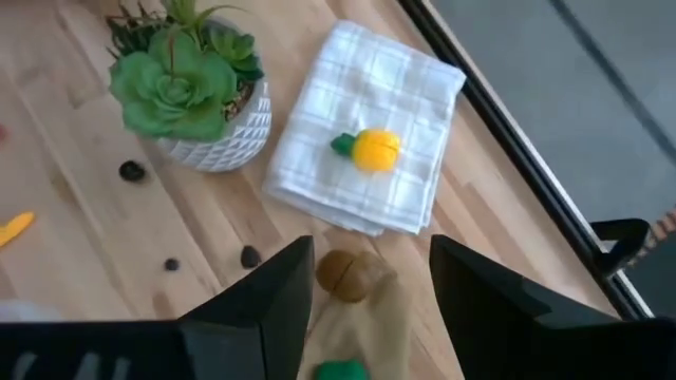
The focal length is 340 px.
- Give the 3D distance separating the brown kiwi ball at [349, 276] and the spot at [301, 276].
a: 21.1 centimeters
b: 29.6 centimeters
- b
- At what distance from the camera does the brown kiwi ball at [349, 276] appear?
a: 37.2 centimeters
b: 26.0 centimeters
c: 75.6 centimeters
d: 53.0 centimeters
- a
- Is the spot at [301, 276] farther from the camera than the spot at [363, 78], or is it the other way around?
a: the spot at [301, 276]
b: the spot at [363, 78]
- b
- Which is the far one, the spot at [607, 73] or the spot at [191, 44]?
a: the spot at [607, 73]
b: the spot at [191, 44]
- a
